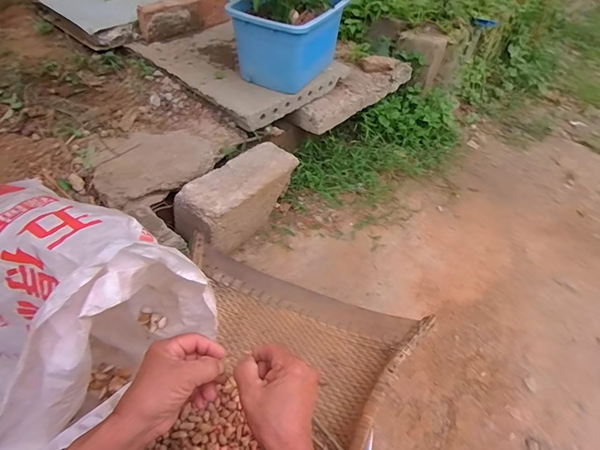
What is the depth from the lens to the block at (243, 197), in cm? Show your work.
Edge pixels: (182, 237), (293, 154)
Real span parallel to the image plane ≈ 39.5 cm
Span in the image = √((293 - 182)² + (237 - 154)²) = 139 px
Focal length ≈ 360 px
Depth = focal length × real span / span in the image = 360 × 39.5 / 139 = 102.3 cm
